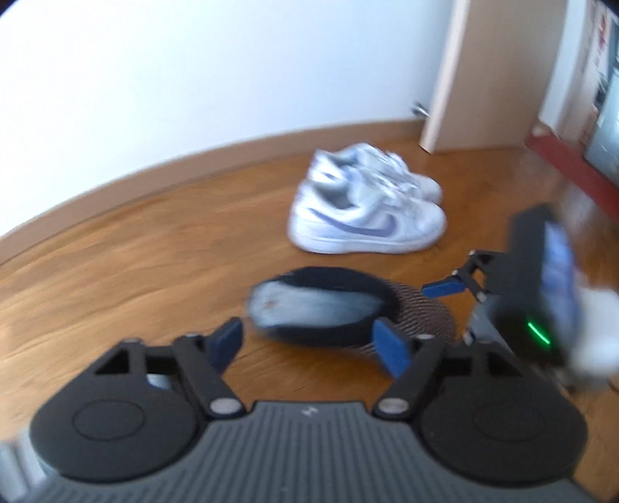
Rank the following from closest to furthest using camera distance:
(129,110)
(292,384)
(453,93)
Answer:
1. (292,384)
2. (129,110)
3. (453,93)

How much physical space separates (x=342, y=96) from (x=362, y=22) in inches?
7.05

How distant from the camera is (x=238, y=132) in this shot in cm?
47.7

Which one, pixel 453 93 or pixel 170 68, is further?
pixel 453 93

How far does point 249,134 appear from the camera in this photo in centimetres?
49.1

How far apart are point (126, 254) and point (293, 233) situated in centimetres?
24.3

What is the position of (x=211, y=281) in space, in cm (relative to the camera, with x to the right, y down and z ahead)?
(-12.1, 3.1, 33.0)

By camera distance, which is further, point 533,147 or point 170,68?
point 533,147

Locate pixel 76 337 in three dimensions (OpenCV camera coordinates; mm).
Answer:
(-291, 101, 254)

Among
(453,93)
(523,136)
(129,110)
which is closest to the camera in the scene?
(129,110)

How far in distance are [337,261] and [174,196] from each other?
0.30 m

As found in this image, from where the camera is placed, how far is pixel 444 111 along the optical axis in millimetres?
556

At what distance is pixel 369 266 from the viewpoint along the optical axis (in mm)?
349

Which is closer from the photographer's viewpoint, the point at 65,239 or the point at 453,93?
the point at 65,239

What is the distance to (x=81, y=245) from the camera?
349mm

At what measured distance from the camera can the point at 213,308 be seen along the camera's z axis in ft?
1.00

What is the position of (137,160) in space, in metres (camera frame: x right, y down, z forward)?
(-0.296, -0.163, 0.401)

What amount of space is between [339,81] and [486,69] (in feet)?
1.33

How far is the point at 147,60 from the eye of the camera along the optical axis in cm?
30.3

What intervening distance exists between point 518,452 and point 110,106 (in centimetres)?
52.6

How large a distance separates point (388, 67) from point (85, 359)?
0.76 m

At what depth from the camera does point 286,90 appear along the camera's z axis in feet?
1.54

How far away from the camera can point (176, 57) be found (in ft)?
1.07
